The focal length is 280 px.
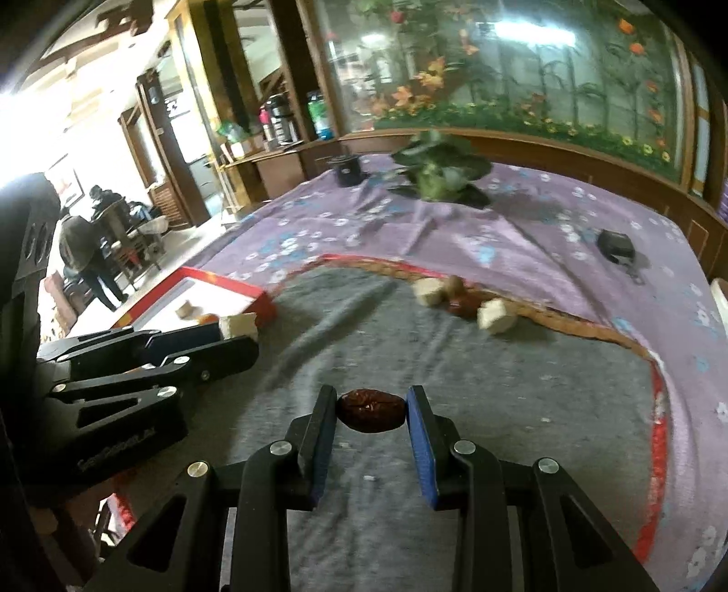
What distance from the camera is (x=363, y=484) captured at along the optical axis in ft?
0.50

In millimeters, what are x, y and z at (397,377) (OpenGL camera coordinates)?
(23, -39, -204)

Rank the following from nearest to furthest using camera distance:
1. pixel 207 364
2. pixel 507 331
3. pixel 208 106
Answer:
pixel 207 364 < pixel 507 331 < pixel 208 106

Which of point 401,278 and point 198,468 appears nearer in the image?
point 198,468

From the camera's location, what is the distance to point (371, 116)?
117.9 centimetres

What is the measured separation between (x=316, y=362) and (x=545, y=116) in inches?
52.19

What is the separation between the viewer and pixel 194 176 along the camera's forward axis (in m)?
2.88

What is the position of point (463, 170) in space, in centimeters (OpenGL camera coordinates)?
(13.0, 20.6, -32.1)

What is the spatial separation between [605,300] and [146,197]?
5290mm

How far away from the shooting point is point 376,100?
1.10m

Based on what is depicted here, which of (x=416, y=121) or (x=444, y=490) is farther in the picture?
(x=416, y=121)

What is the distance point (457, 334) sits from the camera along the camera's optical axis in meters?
0.22

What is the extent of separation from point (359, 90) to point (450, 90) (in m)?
0.49

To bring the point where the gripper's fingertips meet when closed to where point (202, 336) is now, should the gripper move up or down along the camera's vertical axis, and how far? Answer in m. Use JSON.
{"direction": "up", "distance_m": 0.029}

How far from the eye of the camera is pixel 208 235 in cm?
276.1

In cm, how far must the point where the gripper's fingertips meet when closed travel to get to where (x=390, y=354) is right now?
9.3

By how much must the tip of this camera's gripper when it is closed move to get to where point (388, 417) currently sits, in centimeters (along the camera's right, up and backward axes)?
(0.8, -0.3, 1.6)

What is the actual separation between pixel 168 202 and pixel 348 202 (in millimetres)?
4153

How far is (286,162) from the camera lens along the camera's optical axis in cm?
141.0

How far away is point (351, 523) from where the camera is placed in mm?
135

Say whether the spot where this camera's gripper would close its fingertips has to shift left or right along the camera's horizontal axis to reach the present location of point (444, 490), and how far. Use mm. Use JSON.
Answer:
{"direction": "right", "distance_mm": 20}

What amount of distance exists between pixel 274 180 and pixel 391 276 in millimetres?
1683

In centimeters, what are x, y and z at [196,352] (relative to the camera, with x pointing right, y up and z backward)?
(-7.9, -1.3, -11.2)

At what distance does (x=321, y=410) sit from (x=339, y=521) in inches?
3.61

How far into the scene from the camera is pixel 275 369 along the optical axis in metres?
0.23

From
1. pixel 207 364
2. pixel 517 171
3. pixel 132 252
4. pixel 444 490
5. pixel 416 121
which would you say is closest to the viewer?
pixel 444 490
